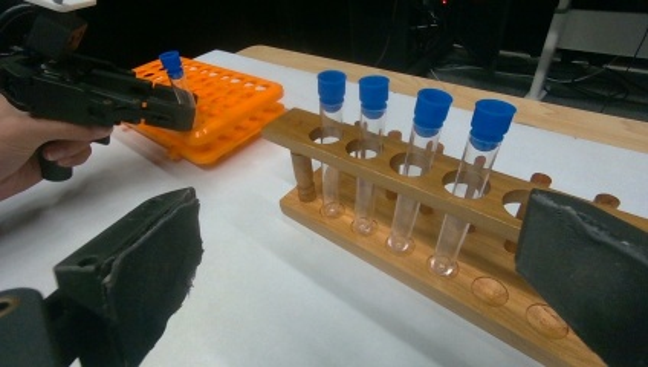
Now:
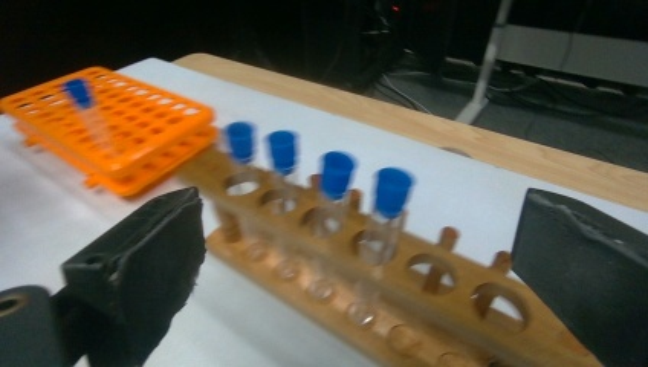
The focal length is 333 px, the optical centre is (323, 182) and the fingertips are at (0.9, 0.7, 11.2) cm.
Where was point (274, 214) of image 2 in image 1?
[362, 160]
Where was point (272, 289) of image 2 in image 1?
[350, 244]
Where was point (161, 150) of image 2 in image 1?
[234, 123]
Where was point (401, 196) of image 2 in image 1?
[503, 123]
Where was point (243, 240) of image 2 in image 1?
[319, 200]
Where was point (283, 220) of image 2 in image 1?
[372, 164]
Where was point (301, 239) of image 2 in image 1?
[390, 180]
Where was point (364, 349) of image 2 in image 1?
[447, 297]
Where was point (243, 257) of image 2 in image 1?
[320, 215]
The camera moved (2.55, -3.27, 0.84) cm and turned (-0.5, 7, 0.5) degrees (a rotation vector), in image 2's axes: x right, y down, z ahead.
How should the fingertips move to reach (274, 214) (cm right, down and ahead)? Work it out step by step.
In image 1: (362, 160)
Lens distortion: small
With the camera's turn undone = (362, 160) rotated by (0.5, -7, -0.5) degrees = (321, 157)
Parallax in y = 157 - 214 = -57 px
Pixels from centre = 157 - 182 = -25 px
Depth = (focal length * move down - pixels from centre * move ahead) / parallax = (333 * (-3.27) - (-25) * 0.84) / (-57) = (-1088.91 - (-21)) / (-57) = -1067.91 / (-57) = 18.7 cm
Right of the camera = (x - centre x) * depth / focal length = (274 - 323) * 18.7 / 333 = -2.8 cm
Down from the camera = (y - centre y) * depth / focal length = (214 - 182) * 18.7 / 333 = 1.8 cm
From the fingertips = (right, down, depth) - fingertips = (-2.8, 1.8, 18.7) - (0.9, 0.7, 11.2) = (-3.7, 1.1, 7.5) cm
Is that point where the fingertips would close? no
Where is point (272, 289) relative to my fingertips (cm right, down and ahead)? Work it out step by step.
In image 1: (350, 244)
Lens distortion: small
With the camera's turn undone = (350, 244) rotated by (0.5, -7, -0.5) degrees = (310, 241)
Parallax in y = 241 - 289 = -48 px
Pixels from centre = 241 - 182 = 59 px
Depth = (focal length * move down - pixels from centre * move ahead) / parallax = (333 * (-3.27) - 59 * 0.84) / (-48) = (-1088.91 - 49.56) / (-48) = -1138.47 / (-48) = 23.7 cm
Right of the camera = (x - centre x) * depth / focal length = (272 - 323) * 23.7 / 333 = -3.6 cm
Down from the camera = (y - centre y) * depth / focal length = (289 - 182) * 23.7 / 333 = 7.6 cm
From the fingertips = (right, down, depth) - fingertips = (-3.6, 7.6, 23.7) - (0.9, 0.7, 11.2) = (-4.5, 6.9, 12.5) cm
Is that point where the fingertips would close? no
